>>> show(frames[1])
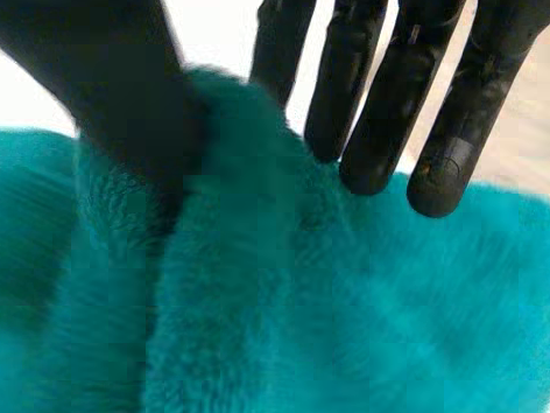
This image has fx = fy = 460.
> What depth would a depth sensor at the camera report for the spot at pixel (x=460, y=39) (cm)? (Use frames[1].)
75.2 centimetres
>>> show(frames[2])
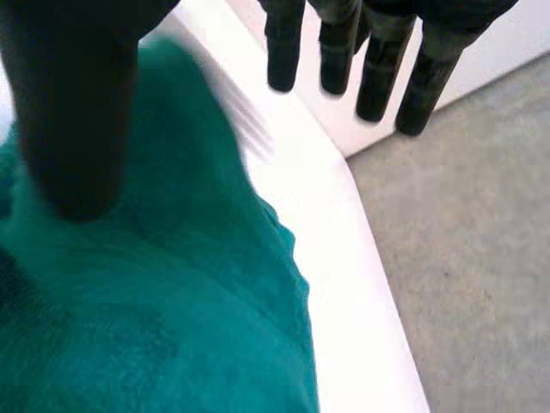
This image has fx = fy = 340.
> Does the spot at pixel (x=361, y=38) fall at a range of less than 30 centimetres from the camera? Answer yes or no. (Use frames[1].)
yes
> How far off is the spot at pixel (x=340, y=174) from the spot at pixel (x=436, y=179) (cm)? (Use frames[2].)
19.6 centimetres
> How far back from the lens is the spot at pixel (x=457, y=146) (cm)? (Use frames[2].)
69.3 centimetres
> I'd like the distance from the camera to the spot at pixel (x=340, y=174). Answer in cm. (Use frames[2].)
69.4 centimetres
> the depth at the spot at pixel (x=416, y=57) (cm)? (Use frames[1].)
13.2 centimetres
